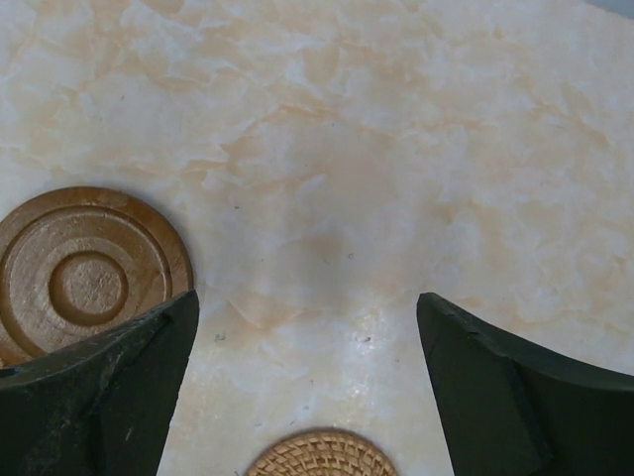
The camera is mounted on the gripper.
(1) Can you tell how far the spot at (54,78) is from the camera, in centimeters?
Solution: 21.2
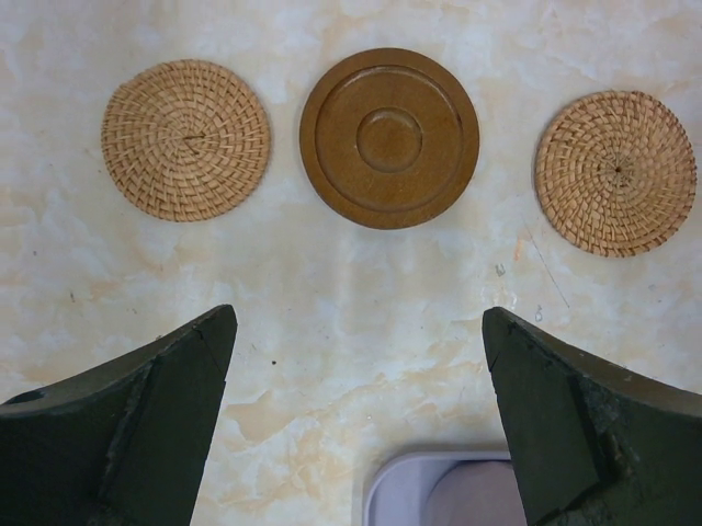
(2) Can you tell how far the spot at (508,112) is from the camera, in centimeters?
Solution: 27.2
